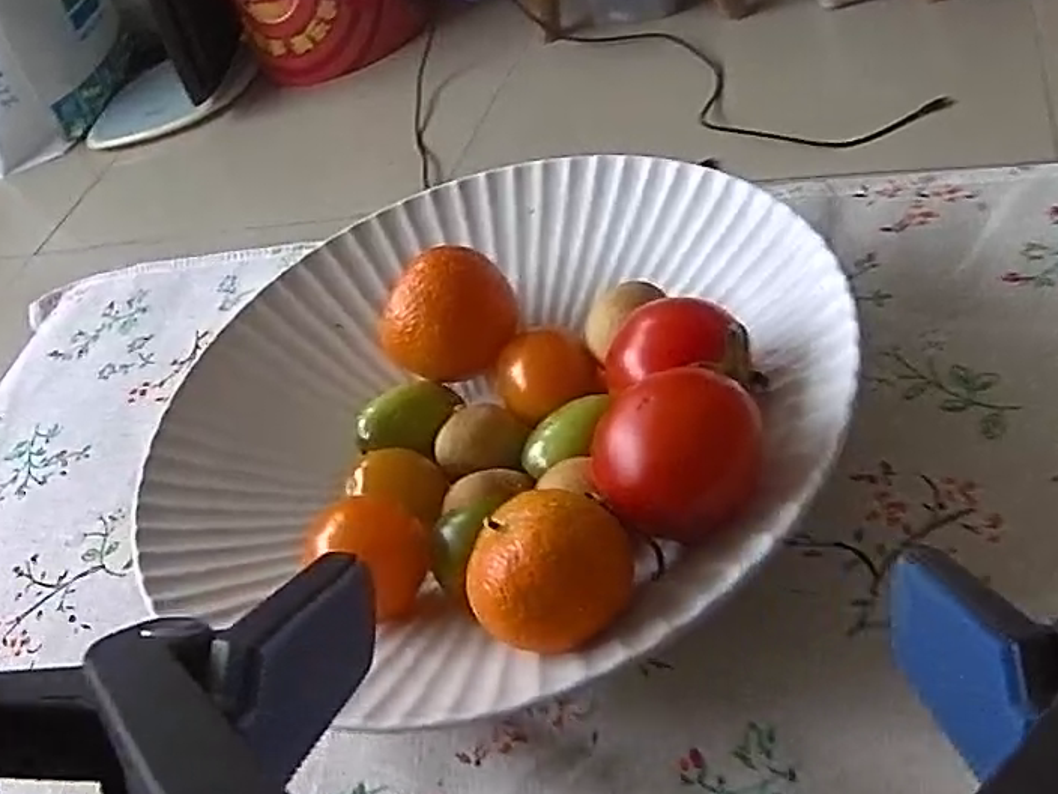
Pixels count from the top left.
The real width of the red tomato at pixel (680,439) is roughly 3.8 centimetres.
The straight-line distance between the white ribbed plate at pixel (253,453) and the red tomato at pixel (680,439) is 14.8 centimetres.
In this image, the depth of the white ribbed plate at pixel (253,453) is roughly 32.2 centimetres.
